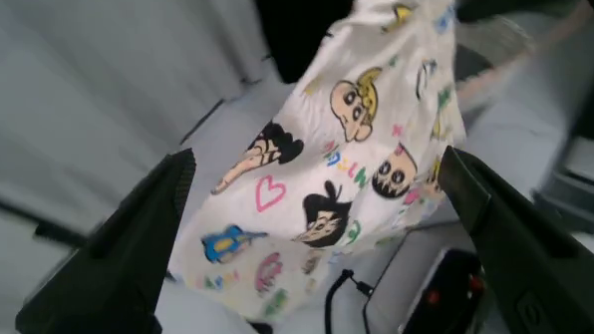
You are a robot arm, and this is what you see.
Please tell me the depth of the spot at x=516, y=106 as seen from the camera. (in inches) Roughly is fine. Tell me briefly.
Measured from the camera, the spot at x=516, y=106 is 49 inches away.

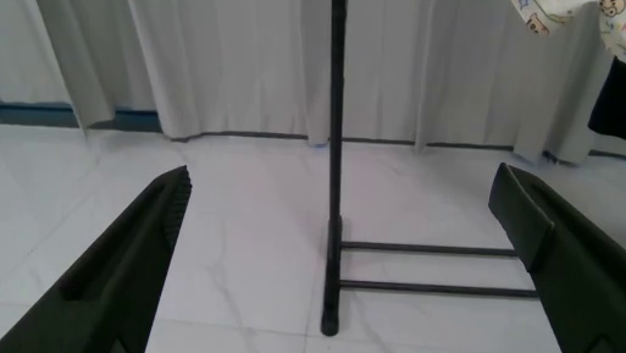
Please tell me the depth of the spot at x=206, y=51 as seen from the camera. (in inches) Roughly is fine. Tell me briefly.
Measured from the camera, the spot at x=206, y=51 is 59 inches away.

